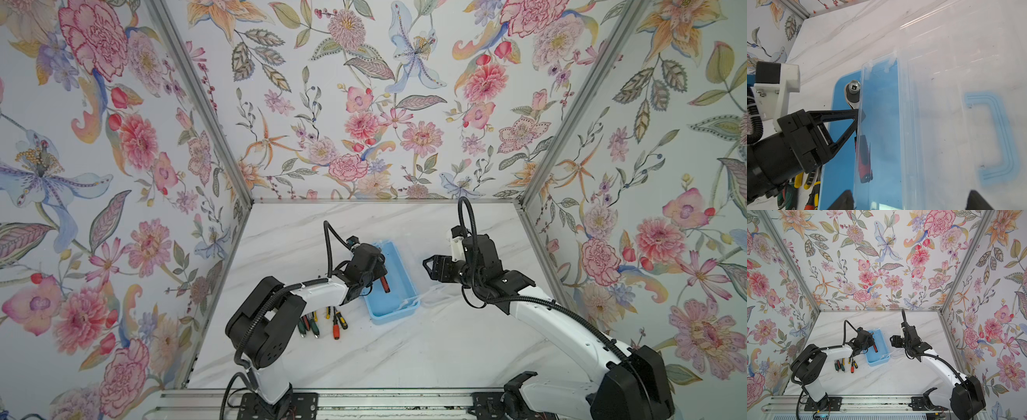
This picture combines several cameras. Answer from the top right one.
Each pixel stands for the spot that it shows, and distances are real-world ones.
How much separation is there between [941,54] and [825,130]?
245 millimetres

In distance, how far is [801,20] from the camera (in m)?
0.77

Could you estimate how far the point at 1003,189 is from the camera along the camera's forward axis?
0.19 metres

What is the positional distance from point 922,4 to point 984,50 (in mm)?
201

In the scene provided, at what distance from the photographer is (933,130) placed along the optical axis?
0.27 metres

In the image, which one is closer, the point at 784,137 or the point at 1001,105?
the point at 784,137

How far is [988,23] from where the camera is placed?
0.921 feet

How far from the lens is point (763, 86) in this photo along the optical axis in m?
0.23

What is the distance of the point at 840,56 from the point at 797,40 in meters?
0.30

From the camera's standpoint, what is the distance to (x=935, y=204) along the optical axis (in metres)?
0.23

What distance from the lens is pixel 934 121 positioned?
0.905ft

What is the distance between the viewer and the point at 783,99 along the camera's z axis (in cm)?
22.7

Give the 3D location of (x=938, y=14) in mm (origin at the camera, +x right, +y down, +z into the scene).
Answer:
(117, -189, 353)

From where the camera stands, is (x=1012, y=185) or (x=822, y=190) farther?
(x=822, y=190)

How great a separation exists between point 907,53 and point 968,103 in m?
0.18

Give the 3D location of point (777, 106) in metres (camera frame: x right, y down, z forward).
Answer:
(-0.133, 0.002, 0.221)

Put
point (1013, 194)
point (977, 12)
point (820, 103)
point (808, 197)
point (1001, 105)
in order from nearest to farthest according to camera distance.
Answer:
point (1013, 194) → point (1001, 105) → point (977, 12) → point (808, 197) → point (820, 103)

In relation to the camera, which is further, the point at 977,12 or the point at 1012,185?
the point at 977,12

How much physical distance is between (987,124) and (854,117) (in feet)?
0.67

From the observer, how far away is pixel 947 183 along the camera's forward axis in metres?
0.23

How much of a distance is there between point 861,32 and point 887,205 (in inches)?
16.67

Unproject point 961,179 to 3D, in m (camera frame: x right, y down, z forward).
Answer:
(0.111, 0.103, 0.225)

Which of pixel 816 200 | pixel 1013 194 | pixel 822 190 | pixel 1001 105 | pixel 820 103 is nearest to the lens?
pixel 1013 194
